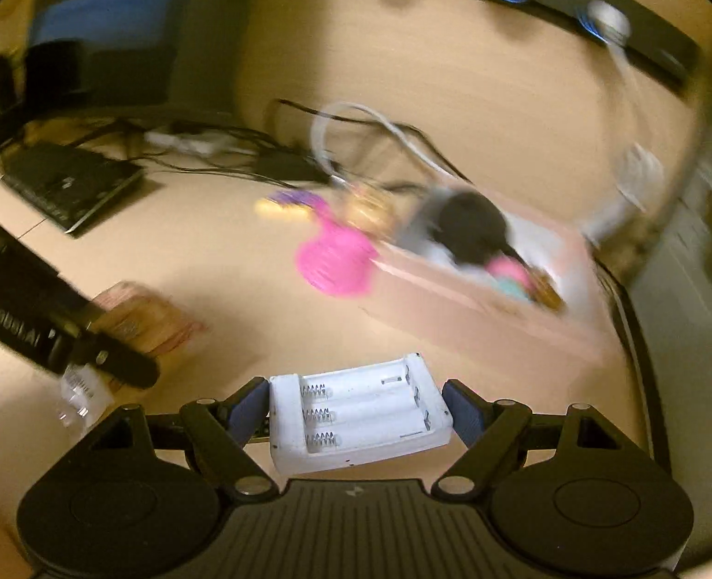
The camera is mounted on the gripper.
[INFO] straight-line distance the surface at column 515, row 182 to the surface at column 487, row 302: 25 cm.
[INFO] depth reading for the surface at column 515, row 182: 39 cm.
[INFO] depth at the surface at column 192, row 215: 35 cm.
[INFO] the surface at column 192, row 215 ↔ the surface at column 273, row 170 distance: 13 cm.
[INFO] the surface at column 614, row 308 camera distance: 34 cm.
[INFO] camera range to the surface at column 419, row 26: 33 cm.
[INFO] camera-to-surface at column 273, row 170 distance: 43 cm.
[INFO] lens-to-surface at column 416, row 279 distance: 24 cm.
